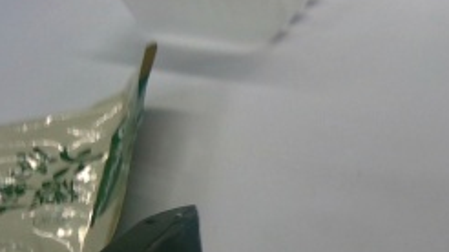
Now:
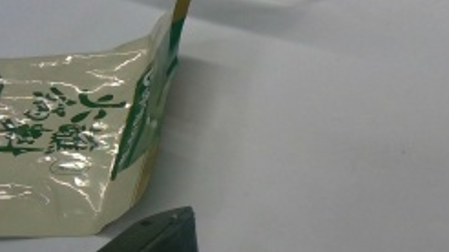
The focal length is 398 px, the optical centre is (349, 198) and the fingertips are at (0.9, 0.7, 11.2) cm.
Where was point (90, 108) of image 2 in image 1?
[70, 164]
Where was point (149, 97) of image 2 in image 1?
[122, 148]
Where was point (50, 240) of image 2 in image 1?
out of view
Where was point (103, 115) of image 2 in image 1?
[82, 169]
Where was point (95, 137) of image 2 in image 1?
[75, 190]
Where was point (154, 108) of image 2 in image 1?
[126, 157]
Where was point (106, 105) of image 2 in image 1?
[85, 159]
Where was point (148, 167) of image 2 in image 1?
[118, 210]
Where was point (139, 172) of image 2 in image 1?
[112, 216]
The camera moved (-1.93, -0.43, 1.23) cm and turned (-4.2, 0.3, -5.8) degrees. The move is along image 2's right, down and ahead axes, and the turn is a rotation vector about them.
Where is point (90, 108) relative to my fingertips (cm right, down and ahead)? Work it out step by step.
Match in image 1: (70, 164)
Lens distortion: small
Without the rotation = (70, 164) rotated by (4.2, -0.3, 5.8) degrees = (70, 106)
Parallax in x = 70 - 90 = -20 px
Pixels from centre = 70 - 349 = -279 px
Depth = (focal length * move right - pixels from centre * move ahead) / parallax = (398 * (-1.93) - (-279) * 1.23) / (-20) = (-768.14 - (-343.17)) / (-20) = -424.97 / (-20) = 21.2 cm
Right of the camera ~ -14.0 cm
Down from the camera ~ -4.8 cm
From the fingertips = (right, down, depth) - fingertips = (-14.0, -4.8, 21.2) - (0.9, 0.7, 11.2) = (-14.9, -5.5, 10.0) cm
Between the fingers? no
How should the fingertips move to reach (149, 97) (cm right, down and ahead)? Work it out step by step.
Match in image 1: (122, 148)
Lens distortion: small
Without the rotation = (122, 148) rotated by (4.2, -0.3, 5.8) degrees = (124, 95)
Parallax in x = 124 - 149 = -25 px
Pixels from centre = 124 - 349 = -225 px
Depth = (focal length * move right - pixels from centre * move ahead) / parallax = (398 * (-1.93) - (-225) * 1.23) / (-25) = (-768.14 - (-276.75)) / (-25) = -491.39 / (-25) = 19.7 cm
Right of the camera = (x - centre x) * depth / focal length = (149 - 349) * 19.7 / 398 = -9.9 cm
Down from the camera = (y - centre y) * depth / focal length = (97 - 198) * 19.7 / 398 = -5.0 cm
From the fingertips = (right, down, depth) - fingertips = (-9.9, -5.0, 19.7) - (0.9, 0.7, 11.2) = (-10.8, -5.7, 8.5) cm
Between the fingers? no
